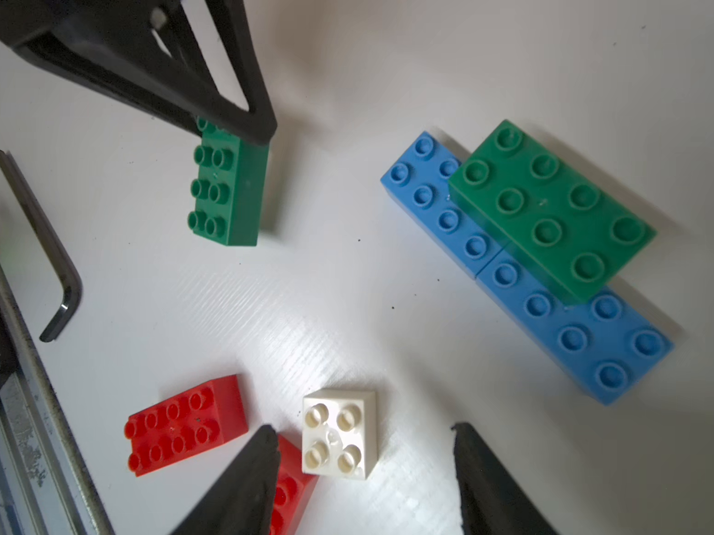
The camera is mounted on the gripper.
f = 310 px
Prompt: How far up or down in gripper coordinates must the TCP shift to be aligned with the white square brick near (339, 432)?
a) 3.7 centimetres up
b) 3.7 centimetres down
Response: b)

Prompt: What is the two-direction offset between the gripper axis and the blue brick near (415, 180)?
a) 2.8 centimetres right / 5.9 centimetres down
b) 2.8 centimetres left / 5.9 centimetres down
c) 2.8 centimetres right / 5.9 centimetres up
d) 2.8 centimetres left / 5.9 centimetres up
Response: c)

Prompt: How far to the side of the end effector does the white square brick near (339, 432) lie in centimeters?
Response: 0.8 centimetres left

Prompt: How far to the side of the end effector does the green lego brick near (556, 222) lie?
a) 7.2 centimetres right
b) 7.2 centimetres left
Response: a)

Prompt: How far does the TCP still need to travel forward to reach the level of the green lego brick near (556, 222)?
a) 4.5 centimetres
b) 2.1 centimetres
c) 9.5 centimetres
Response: a)

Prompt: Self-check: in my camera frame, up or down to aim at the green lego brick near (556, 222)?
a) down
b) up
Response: b)

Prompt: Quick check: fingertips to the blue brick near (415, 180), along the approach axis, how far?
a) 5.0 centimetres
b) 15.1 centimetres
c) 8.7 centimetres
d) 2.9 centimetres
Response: c)

